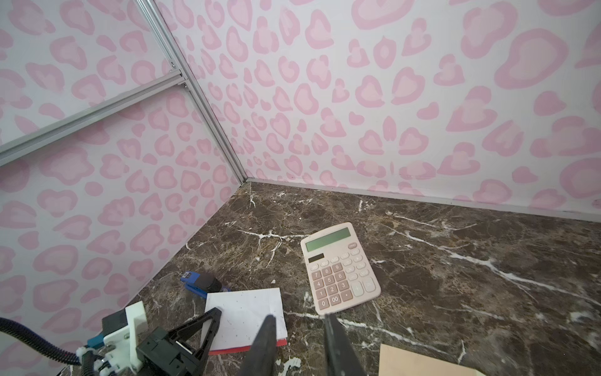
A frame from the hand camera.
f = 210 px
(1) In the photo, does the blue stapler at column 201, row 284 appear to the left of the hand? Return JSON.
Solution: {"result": true}
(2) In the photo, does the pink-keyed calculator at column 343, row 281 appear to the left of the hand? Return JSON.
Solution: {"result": false}
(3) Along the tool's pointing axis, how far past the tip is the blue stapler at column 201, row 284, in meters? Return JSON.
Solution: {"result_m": 0.253}
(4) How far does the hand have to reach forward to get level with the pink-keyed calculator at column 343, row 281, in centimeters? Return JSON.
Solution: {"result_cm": 21.2}
